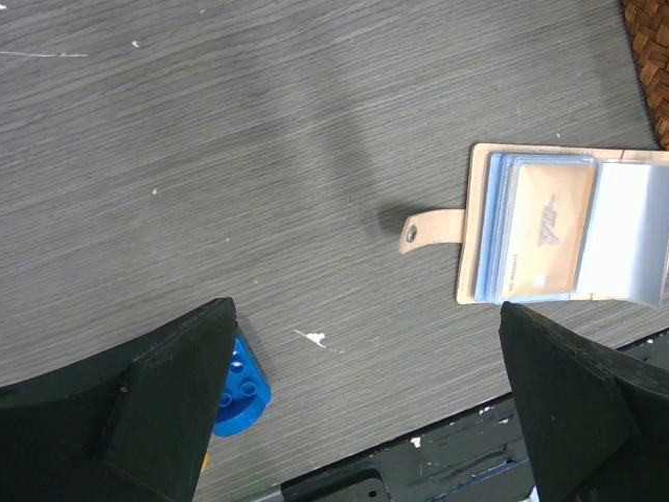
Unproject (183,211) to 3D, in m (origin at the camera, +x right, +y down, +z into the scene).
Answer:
(-0.083, -0.022, 0.257)

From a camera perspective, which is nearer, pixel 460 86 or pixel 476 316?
pixel 460 86

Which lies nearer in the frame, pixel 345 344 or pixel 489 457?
pixel 345 344

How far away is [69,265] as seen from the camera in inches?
10.20

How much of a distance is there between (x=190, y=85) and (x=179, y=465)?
0.625 ft

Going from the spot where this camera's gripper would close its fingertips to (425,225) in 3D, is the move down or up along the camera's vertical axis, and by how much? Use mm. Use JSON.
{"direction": "up", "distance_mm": 34}

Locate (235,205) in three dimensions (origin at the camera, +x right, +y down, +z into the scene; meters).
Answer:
(-0.055, -0.025, 0.259)

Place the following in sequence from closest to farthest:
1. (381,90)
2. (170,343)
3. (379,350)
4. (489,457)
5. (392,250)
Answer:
(170,343) < (381,90) < (392,250) < (379,350) < (489,457)

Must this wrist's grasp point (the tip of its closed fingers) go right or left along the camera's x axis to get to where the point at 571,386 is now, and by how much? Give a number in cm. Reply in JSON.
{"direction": "right", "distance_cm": 4.0}

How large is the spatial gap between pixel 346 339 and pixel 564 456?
0.204 metres

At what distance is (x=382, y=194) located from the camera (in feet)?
0.876

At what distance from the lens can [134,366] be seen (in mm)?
92

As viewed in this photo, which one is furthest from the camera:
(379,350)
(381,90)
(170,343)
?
(379,350)

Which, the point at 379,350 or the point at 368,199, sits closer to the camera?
the point at 368,199

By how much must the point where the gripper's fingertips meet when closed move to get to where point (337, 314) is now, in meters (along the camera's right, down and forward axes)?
(-0.008, 0.021, 0.138)

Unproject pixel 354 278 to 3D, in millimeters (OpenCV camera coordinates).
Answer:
(13, 17, 282)

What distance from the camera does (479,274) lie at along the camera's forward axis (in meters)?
0.284

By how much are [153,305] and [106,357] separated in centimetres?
18.2

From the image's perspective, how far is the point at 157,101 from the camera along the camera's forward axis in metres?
0.239

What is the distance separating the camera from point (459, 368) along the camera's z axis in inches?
12.29

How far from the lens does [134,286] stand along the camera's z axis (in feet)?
0.876

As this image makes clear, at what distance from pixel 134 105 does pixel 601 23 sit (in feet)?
0.870

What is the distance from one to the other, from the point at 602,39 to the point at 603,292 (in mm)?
167

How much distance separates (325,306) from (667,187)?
24.5cm

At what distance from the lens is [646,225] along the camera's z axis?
29.3 centimetres

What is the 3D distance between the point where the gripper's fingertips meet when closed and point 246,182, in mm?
135

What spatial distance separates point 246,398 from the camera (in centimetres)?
27.3
